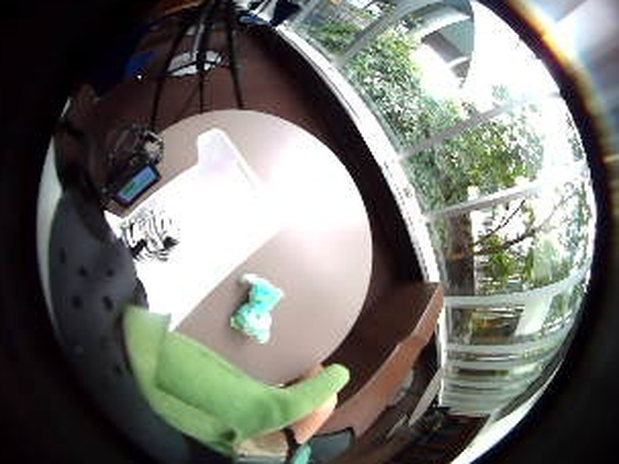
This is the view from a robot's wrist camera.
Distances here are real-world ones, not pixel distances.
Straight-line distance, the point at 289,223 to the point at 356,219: 281 mm.
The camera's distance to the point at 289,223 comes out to 453 mm.
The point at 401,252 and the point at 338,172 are 1184 mm apart.
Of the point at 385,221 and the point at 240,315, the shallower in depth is the point at 240,315.
